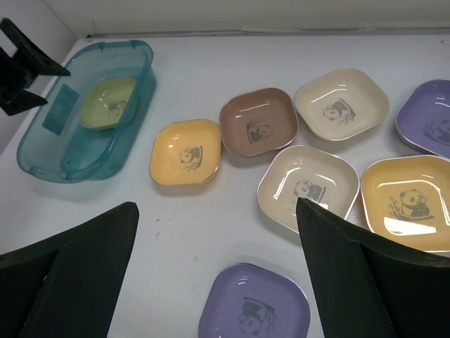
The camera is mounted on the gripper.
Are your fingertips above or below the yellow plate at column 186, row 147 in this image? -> Below
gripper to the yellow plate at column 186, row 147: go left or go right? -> Left
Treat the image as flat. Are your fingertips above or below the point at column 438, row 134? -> Below
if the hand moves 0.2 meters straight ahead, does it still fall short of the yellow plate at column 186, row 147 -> Yes
